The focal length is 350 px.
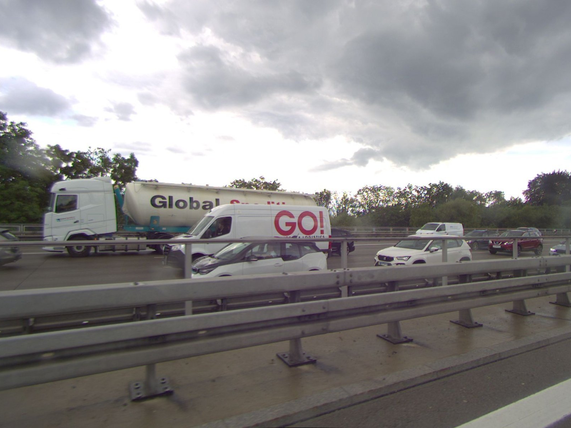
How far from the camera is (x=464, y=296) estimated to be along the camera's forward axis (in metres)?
4.24

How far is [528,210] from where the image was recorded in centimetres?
6959

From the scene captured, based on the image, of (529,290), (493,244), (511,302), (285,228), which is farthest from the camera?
(493,244)

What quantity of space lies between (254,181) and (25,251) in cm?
4339

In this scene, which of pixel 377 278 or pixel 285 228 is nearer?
pixel 377 278

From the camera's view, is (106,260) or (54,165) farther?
(54,165)

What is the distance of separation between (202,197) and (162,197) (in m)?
2.14

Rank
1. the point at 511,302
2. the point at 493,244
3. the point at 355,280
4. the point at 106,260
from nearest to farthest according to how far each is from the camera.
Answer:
the point at 355,280 → the point at 511,302 → the point at 106,260 → the point at 493,244

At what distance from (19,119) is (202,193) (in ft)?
82.4

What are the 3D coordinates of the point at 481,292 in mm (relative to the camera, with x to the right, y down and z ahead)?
(2522, 969, 4390)

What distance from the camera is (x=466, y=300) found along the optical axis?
420cm

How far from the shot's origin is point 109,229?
1834cm

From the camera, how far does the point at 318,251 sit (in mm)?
10129

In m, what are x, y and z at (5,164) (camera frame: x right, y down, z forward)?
(-21.62, -3.63, 28.34)

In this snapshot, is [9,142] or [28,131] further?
[28,131]

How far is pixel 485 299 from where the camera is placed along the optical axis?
4458 mm

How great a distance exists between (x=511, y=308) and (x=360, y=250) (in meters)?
16.7

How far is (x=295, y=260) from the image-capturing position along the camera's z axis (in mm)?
9630

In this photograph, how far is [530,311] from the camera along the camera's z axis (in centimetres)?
513

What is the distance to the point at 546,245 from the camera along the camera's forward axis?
63.2 feet

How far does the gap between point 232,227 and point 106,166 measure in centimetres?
3268

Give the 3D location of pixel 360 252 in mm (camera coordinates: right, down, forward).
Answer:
(4488, 2212, 20588)

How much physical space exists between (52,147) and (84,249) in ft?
91.9
